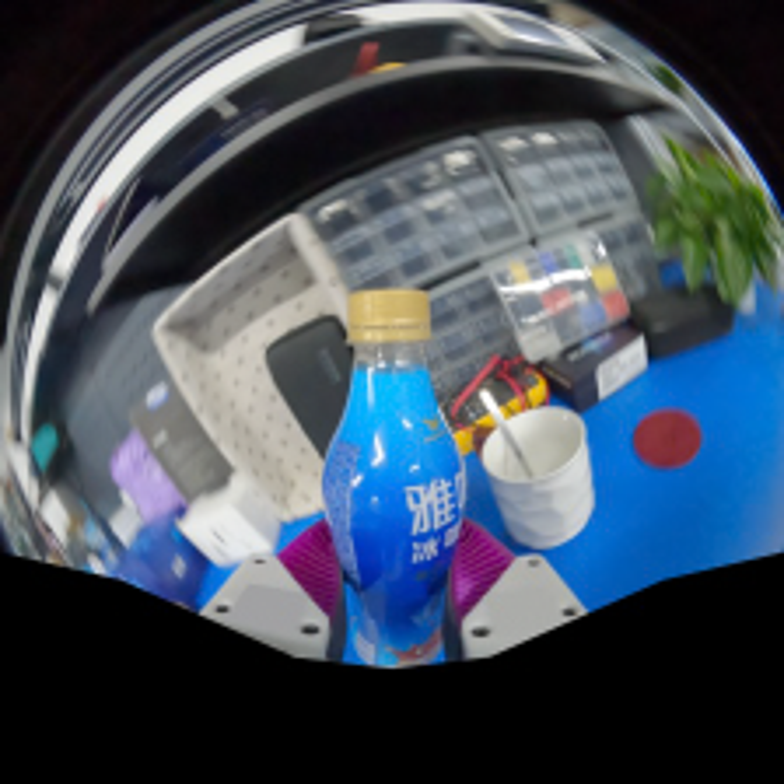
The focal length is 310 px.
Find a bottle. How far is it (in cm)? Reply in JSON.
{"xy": [393, 467], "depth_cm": 8.5}
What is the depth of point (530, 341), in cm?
35.9
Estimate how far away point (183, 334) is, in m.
0.356
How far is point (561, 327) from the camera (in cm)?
35.2
